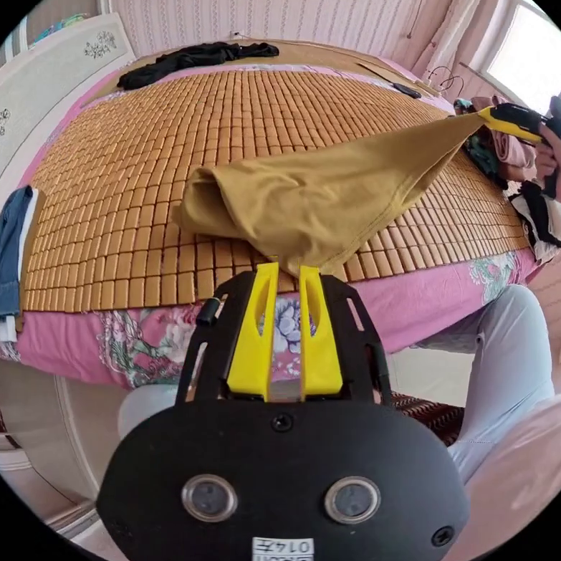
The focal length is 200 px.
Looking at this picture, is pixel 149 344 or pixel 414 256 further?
pixel 414 256

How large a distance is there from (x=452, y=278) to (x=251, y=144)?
1.667ft

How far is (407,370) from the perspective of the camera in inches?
35.33

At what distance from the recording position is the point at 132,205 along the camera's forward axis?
302 millimetres

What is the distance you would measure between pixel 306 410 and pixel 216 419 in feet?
0.09

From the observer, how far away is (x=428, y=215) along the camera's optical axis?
1.161 ft

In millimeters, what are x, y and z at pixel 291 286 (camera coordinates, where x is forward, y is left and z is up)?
(287, -15, -9)

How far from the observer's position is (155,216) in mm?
301

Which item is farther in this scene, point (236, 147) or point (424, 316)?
point (236, 147)

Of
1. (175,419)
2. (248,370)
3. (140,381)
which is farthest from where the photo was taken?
(140,381)

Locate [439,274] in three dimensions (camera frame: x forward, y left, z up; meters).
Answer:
(0.314, -0.303, 0.007)

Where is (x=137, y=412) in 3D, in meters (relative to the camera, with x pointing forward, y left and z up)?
(0.199, 0.189, -0.177)

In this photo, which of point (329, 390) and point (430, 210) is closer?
point (329, 390)

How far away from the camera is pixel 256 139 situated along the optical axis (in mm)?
384

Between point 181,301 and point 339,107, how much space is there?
2.314 feet

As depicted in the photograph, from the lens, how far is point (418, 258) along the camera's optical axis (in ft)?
1.03

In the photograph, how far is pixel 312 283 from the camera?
0.351 ft

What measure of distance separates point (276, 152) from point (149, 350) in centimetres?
42.4

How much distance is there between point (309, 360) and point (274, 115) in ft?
1.92

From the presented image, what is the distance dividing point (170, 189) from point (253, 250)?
206 mm

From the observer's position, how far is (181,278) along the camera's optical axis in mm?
271

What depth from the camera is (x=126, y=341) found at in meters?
0.24

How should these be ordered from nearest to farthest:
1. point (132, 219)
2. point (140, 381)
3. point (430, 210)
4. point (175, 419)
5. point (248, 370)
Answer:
1. point (175, 419)
2. point (248, 370)
3. point (140, 381)
4. point (132, 219)
5. point (430, 210)
